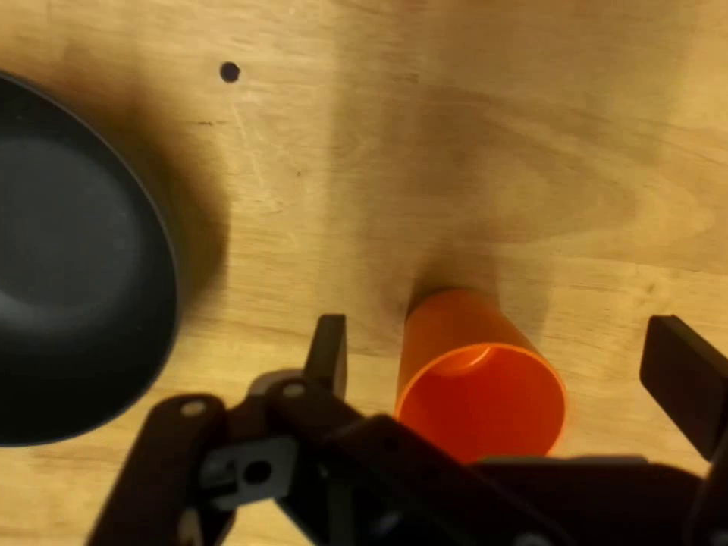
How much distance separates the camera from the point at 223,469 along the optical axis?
10.9 centimetres

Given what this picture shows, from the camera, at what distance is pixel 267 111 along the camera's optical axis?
0.937ft

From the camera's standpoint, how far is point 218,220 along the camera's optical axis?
30.5 cm

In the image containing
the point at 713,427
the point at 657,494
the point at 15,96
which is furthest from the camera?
the point at 15,96

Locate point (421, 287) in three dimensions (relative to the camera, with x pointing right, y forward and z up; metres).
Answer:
(0.033, 0.320, -0.009)

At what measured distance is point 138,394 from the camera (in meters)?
0.26

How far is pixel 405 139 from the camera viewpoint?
0.950 feet

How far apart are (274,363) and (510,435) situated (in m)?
0.15

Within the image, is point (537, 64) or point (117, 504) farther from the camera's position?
point (537, 64)

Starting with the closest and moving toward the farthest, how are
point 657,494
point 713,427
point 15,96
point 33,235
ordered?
1. point 657,494
2. point 713,427
3. point 15,96
4. point 33,235

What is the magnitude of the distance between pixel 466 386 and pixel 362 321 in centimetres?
7.1

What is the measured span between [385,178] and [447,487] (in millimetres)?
233

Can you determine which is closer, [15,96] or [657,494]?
[657,494]

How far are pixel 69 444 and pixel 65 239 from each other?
0.453 feet

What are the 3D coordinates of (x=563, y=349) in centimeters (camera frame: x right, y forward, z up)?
(12.2, 33.5, -4.7)

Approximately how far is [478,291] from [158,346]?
173 millimetres

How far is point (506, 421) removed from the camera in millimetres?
274

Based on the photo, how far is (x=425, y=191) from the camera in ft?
0.98

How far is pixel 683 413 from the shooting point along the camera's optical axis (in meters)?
0.14

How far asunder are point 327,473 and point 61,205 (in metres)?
0.26

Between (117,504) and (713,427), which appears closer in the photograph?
(117,504)

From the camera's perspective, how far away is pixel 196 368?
339 millimetres

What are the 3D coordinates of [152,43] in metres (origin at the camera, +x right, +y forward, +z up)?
(-0.101, 0.274, 0.110)
